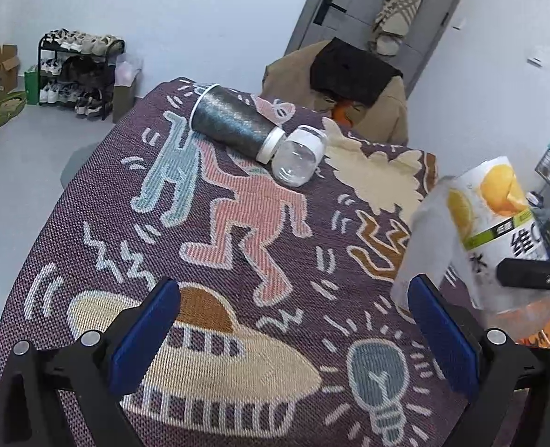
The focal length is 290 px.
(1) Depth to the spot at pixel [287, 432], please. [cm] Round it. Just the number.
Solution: 20
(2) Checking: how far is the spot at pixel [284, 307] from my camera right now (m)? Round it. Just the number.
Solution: 0.29
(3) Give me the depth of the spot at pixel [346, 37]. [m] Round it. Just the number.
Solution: 1.44
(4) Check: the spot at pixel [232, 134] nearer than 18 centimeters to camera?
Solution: nope
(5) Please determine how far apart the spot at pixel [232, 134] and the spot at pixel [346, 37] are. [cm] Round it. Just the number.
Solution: 151
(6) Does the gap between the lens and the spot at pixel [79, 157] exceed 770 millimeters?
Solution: yep
